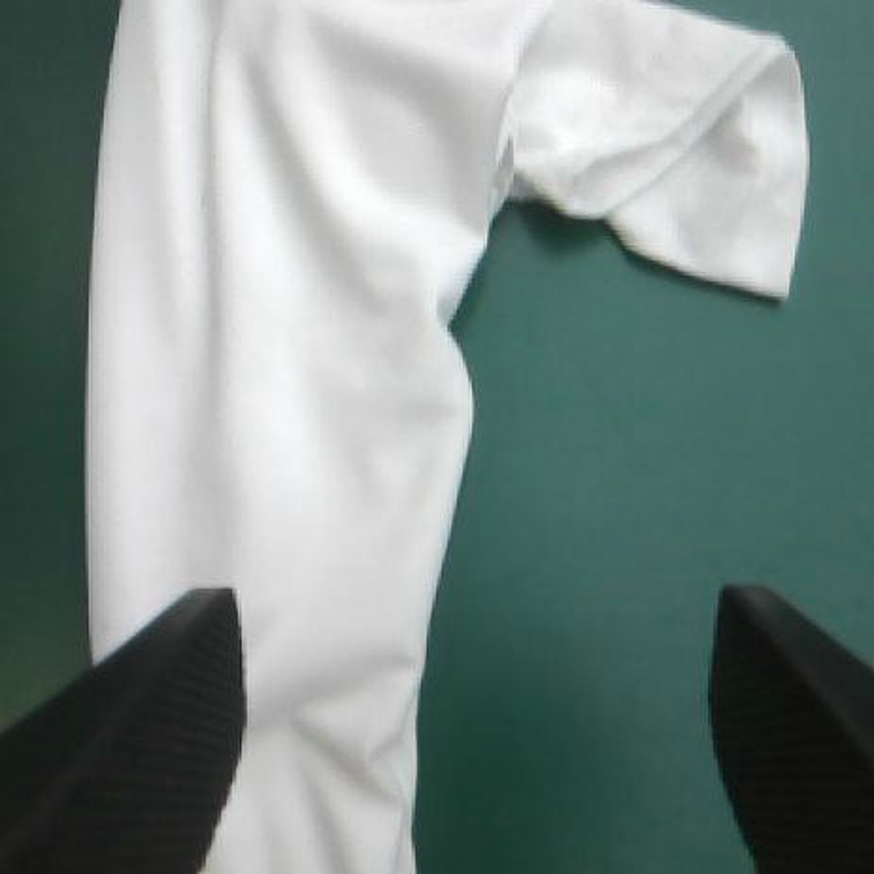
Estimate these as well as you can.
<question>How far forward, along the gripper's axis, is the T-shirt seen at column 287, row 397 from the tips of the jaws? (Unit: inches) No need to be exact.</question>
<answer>About 6 inches.</answer>
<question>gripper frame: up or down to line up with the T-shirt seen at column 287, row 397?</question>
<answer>Down.</answer>
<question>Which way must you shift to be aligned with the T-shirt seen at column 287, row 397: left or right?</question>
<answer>Left.</answer>
